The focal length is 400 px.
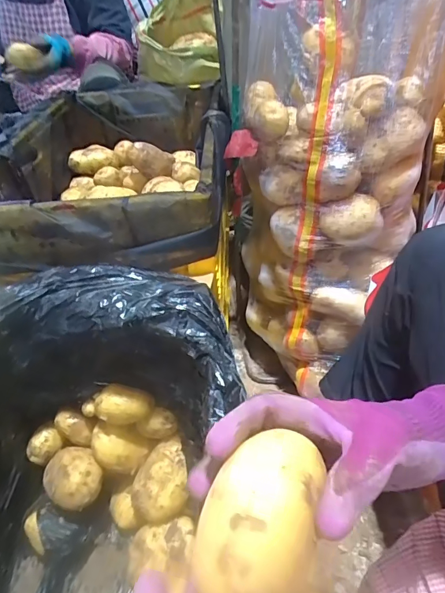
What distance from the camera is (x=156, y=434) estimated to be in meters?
0.598

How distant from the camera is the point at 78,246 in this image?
0.612 metres

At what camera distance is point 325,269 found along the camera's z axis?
69.0 centimetres

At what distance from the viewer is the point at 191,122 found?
3.682 ft

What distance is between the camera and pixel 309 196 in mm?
633

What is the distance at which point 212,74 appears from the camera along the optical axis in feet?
3.355

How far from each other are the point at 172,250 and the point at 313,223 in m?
0.234

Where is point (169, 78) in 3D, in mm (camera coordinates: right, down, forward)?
(-146, -599, 1094)

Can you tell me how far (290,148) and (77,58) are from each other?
799 mm

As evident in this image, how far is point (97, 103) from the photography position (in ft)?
3.407

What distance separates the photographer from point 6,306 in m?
0.489

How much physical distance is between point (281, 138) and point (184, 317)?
0.370 metres

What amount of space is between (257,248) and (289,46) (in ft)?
1.109

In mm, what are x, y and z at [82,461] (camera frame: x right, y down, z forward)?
(-201, 235, 582)

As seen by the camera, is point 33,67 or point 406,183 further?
point 33,67

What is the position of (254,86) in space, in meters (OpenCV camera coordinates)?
(0.057, -0.369, 0.703)

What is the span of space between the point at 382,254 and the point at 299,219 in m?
0.155

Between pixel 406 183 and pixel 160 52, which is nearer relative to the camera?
pixel 406 183

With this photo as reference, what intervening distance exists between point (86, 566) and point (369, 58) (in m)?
0.850

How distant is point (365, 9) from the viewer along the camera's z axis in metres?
0.548

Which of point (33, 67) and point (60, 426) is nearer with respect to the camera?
point (60, 426)

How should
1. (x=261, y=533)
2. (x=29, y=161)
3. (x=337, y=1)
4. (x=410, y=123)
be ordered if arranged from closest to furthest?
(x=261, y=533) → (x=337, y=1) → (x=410, y=123) → (x=29, y=161)

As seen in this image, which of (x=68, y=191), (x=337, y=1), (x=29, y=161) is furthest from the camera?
(x=68, y=191)
